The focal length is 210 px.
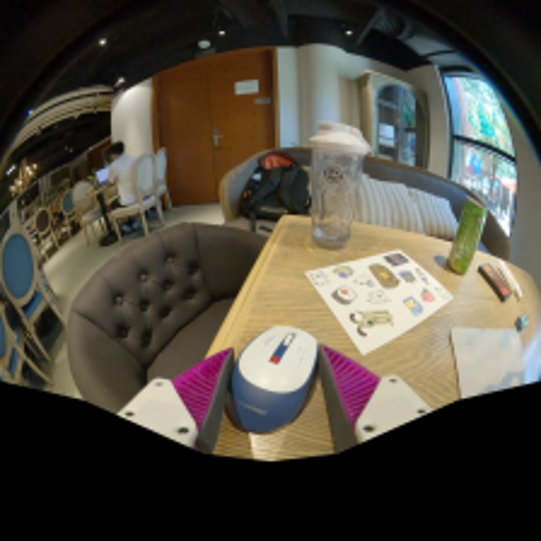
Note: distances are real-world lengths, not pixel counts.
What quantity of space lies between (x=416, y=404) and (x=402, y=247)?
0.384m

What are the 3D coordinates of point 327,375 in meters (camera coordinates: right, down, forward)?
(0.036, 0.067, 0.119)

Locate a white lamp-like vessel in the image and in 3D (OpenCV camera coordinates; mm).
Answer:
[336,170], at (99, -150, 281)

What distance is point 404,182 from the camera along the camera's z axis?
3.583 ft

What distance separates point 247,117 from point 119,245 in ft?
7.636

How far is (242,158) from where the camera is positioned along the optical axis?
260.6 centimetres

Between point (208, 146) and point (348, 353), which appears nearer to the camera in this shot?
point (348, 353)

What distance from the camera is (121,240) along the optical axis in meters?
2.178

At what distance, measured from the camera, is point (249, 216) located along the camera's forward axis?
40.80 inches

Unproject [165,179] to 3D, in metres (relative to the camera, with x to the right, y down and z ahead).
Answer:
(-1.539, -1.316, 2.601)

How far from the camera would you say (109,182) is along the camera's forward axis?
5.914 feet

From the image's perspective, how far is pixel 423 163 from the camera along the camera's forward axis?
1802 millimetres

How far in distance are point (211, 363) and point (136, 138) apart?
3718mm

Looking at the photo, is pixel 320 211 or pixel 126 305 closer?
pixel 320 211

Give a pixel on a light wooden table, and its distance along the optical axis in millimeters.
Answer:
(303,271), 320 millimeters

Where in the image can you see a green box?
[467,235]

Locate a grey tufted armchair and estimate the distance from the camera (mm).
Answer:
(150, 291), 499 mm

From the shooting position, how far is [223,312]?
63.6 centimetres

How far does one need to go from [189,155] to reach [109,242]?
167.4cm

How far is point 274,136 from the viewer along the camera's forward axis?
240.1 cm

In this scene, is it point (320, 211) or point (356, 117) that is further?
point (356, 117)
